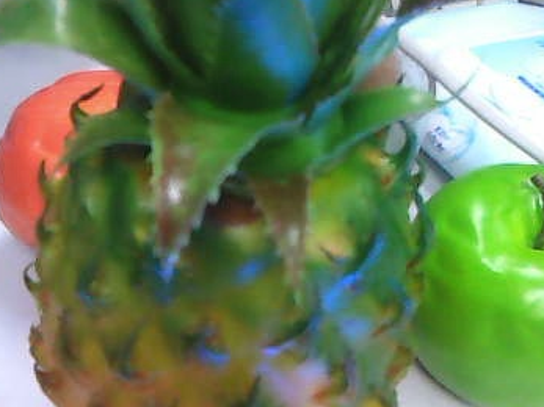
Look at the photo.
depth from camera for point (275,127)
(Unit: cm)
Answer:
Close to 13.1 cm.
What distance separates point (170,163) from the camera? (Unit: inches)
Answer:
Roughly 4.4 in.
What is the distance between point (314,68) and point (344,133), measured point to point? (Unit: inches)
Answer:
That's roughly 0.7 in.
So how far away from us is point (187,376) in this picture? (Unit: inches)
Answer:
Looks like 5.9 in.
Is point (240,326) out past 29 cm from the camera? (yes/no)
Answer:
no
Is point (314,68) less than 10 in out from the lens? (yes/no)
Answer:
yes
